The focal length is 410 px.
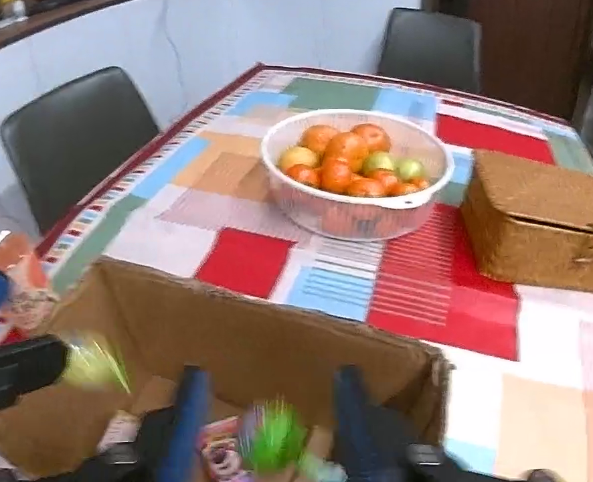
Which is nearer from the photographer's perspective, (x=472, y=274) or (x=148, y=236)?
(x=472, y=274)

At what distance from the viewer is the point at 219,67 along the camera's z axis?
1850 mm

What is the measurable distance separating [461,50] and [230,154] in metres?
1.18

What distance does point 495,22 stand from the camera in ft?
6.02

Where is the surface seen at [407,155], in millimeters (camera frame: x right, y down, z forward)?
(175, -135, 625)

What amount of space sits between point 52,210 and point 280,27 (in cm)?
148.5

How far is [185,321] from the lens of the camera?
0.887 feet

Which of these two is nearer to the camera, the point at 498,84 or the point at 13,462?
the point at 13,462

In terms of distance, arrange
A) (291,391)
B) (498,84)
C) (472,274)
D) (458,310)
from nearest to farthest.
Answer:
(291,391)
(458,310)
(472,274)
(498,84)

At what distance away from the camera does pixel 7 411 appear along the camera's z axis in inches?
7.23

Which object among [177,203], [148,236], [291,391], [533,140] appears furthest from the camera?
[533,140]

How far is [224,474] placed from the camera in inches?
10.71

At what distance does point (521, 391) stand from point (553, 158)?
0.59m

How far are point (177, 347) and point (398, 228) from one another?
30.6cm

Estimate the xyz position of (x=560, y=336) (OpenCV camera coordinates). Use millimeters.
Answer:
(303, 103, 392)

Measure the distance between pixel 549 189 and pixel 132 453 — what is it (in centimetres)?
53.2

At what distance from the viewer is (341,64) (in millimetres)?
1835

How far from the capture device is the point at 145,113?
0.93m

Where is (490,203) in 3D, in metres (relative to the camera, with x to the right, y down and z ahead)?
(0.221, -0.044, 0.433)

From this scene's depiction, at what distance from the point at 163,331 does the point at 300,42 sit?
1.84 metres

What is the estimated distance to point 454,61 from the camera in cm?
139.4

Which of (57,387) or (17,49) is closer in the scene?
(57,387)

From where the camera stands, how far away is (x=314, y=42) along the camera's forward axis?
1.80m
